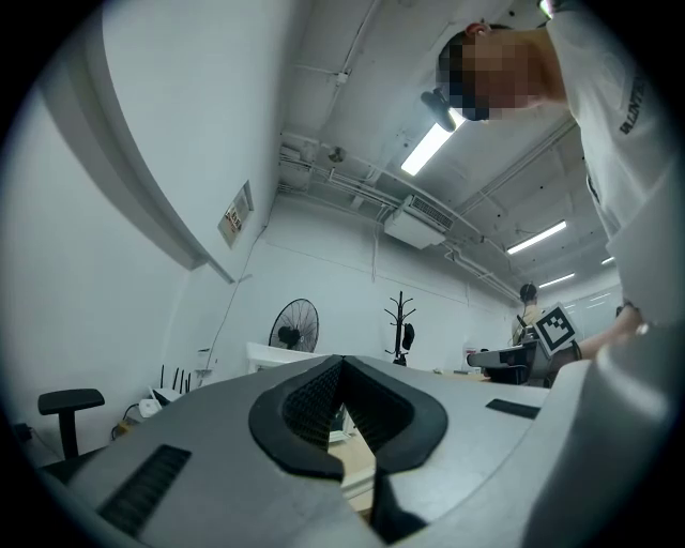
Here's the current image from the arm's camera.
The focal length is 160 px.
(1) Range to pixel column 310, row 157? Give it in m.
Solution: about 1.85 m
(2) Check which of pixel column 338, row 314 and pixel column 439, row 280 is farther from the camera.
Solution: pixel column 439, row 280
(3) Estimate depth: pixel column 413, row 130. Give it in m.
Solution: about 1.40 m
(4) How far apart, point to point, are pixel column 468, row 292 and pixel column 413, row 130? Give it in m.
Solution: about 3.43 m
